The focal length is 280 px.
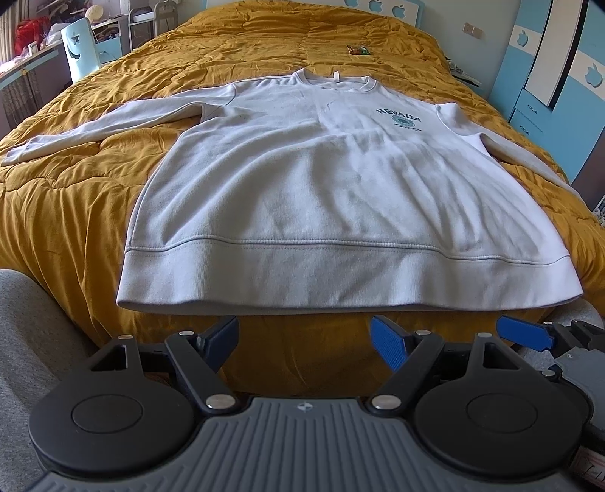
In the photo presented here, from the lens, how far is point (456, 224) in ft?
0.83

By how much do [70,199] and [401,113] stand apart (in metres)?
0.58

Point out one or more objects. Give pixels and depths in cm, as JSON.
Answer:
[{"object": "small packet", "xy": [359, 49], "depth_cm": 104.5}, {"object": "white sweatshirt", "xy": [340, 197], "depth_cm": 25.3}, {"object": "mustard quilt", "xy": [68, 212], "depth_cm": 21.6}]

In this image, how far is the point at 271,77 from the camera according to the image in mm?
569

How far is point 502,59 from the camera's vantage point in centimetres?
151.5

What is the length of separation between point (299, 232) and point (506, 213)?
25.7 centimetres

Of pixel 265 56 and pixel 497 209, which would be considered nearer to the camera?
pixel 497 209

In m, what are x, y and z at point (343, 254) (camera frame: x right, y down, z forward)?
(0.030, 0.001, 0.218)

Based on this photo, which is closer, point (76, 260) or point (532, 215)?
point (76, 260)

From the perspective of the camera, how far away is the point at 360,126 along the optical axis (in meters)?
0.41

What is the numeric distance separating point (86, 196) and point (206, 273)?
17.6cm

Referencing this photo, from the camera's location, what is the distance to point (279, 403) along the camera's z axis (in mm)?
61

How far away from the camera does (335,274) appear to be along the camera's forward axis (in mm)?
214

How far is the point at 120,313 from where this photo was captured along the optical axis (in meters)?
0.21

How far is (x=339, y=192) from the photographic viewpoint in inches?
10.21

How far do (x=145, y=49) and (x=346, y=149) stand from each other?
1127 mm

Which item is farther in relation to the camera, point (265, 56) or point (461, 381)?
point (265, 56)

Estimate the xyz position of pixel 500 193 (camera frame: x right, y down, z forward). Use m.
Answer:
(0.268, -0.082, 0.311)
